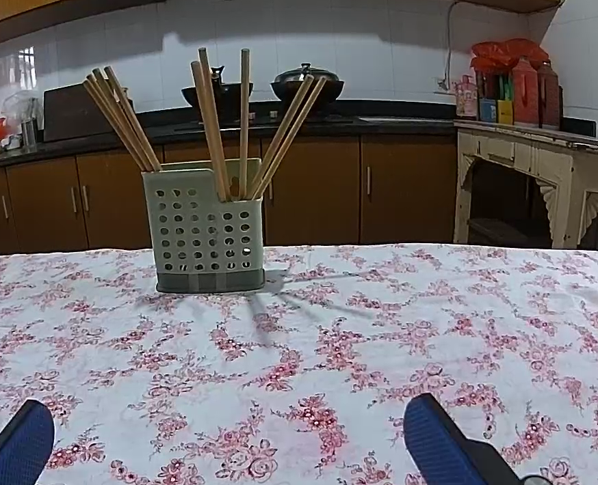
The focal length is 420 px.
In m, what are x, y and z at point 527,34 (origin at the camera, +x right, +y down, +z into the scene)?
(1.386, -1.231, 2.005)

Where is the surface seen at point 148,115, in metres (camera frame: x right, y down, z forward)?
(-0.767, -0.685, 2.048)

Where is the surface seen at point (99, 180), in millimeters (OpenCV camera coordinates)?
(-805, -268, 1582)

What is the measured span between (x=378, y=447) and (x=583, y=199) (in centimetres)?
92.2

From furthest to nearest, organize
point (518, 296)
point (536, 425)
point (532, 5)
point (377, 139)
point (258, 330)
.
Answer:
point (532, 5)
point (377, 139)
point (518, 296)
point (258, 330)
point (536, 425)

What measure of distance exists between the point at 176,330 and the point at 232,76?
74.76 inches

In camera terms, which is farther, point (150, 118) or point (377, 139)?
point (150, 118)

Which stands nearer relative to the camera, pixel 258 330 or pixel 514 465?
pixel 514 465

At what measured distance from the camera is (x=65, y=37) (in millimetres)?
1893

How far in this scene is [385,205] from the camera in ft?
5.531

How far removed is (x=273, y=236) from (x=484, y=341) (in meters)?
1.364

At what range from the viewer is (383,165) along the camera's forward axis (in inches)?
64.49

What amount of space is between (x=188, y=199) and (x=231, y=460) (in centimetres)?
28.9

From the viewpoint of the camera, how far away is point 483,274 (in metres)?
0.540

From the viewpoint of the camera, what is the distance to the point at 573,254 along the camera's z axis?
631 mm

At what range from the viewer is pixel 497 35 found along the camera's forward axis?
6.591 feet

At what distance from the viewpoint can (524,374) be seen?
0.320 metres

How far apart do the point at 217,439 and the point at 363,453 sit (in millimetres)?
97

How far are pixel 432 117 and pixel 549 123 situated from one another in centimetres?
64.3

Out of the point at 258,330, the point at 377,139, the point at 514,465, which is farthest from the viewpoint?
the point at 377,139

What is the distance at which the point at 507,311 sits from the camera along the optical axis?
0.439 metres

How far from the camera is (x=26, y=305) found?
1.428 feet

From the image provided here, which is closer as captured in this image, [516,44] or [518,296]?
[518,296]
